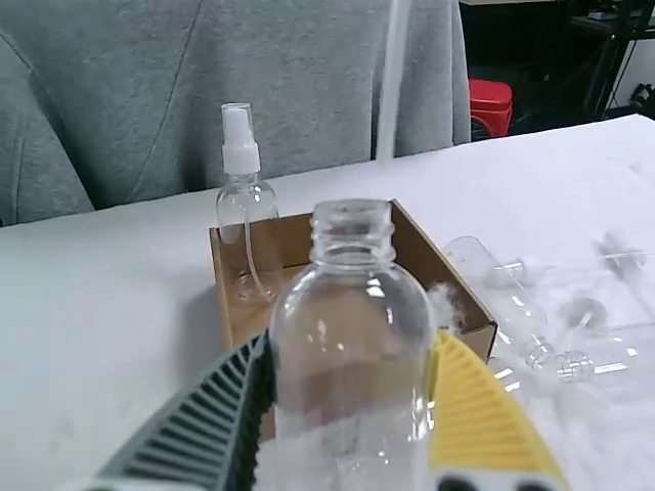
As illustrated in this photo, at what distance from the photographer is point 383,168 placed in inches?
22.57

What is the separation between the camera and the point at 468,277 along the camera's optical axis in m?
0.387

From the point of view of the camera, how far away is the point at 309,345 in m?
0.107

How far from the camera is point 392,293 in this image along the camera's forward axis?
0.108 metres

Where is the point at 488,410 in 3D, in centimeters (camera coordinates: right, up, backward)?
(3.2, -3.3, -9.4)

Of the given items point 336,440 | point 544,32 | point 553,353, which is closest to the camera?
point 336,440

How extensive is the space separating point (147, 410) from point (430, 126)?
460mm

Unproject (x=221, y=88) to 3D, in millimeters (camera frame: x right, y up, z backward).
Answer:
(-114, 167, -488)

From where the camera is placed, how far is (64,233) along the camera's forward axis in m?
0.482

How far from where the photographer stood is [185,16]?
0.434 meters

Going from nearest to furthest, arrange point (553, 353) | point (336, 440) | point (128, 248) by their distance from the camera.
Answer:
point (336, 440) → point (553, 353) → point (128, 248)

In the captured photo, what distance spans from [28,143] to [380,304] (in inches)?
19.42

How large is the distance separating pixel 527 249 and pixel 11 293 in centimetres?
46.8

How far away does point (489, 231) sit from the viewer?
0.454 metres

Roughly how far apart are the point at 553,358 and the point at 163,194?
0.444m

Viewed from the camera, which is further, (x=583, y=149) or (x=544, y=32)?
(x=544, y=32)

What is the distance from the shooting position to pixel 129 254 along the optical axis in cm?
44.9

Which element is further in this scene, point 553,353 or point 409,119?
point 409,119

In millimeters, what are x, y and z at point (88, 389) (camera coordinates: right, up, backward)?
(-167, -98, -321)

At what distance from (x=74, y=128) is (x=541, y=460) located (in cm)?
52.6

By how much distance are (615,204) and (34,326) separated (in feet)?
1.837

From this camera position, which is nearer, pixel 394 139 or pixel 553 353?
pixel 553 353

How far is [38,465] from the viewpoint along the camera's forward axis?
0.902 ft
